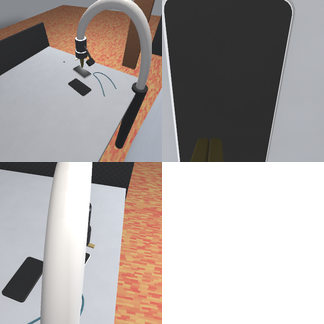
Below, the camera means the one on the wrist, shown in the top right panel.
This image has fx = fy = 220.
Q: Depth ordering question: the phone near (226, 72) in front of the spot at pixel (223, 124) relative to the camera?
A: yes
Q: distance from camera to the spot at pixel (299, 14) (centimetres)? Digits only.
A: 12.9
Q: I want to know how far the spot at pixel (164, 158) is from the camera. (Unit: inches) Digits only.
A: 7.2
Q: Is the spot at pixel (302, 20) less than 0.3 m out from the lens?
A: yes
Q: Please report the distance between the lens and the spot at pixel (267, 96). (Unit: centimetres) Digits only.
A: 14.6
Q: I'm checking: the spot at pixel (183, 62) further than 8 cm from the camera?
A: yes
